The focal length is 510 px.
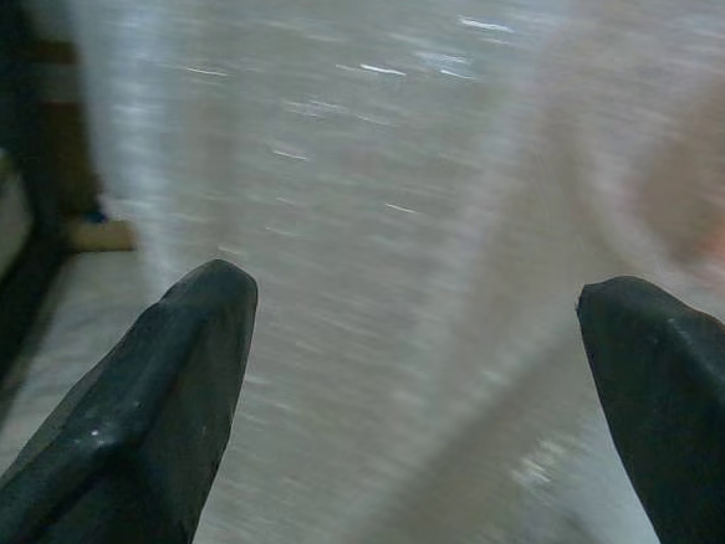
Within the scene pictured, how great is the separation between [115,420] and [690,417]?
0.072m

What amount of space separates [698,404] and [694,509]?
0.015 m

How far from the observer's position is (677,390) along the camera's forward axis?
0.069 m

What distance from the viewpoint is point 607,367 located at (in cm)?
9.0

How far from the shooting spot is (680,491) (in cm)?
6.9

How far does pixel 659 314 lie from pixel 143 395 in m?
0.073

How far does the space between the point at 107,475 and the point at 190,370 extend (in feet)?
0.052

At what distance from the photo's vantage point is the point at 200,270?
9.2cm

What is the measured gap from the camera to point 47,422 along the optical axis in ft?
0.197

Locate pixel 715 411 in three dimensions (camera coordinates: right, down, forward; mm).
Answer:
(44, 17, 62)

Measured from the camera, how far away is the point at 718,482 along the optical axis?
0.062 meters

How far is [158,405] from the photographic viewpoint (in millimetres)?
61

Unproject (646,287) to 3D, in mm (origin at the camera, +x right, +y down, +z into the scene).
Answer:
(49, 3, 86)

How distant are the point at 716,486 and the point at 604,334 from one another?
33mm

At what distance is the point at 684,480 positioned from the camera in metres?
0.069

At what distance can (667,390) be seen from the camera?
7.2 cm

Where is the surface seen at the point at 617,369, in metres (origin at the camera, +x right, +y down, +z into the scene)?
(0.044, 0.017, 0.087)
